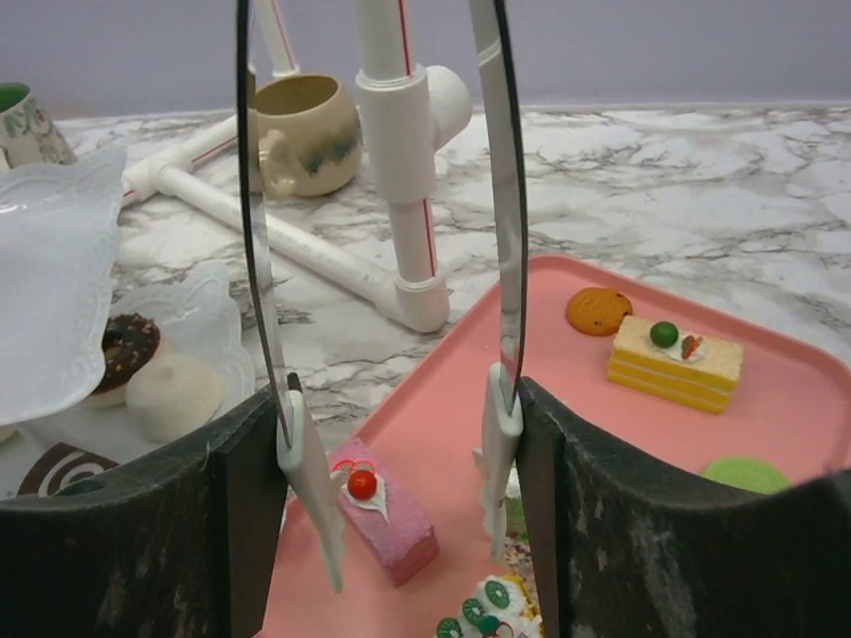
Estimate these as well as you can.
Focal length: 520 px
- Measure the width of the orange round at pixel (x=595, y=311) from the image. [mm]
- Maybe 43 mm.
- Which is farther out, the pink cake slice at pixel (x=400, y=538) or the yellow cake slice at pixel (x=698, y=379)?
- The yellow cake slice sits farther back.
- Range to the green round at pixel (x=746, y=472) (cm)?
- The camera is 26.0 cm from the green round at pixel (x=746, y=472).
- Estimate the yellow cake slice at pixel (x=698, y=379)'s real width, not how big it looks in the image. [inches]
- Looks like 1.6 in.
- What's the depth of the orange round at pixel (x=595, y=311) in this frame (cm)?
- I'd estimate 34.7 cm.
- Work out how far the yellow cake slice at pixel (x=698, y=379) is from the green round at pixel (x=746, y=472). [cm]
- Approximately 5.1 cm.
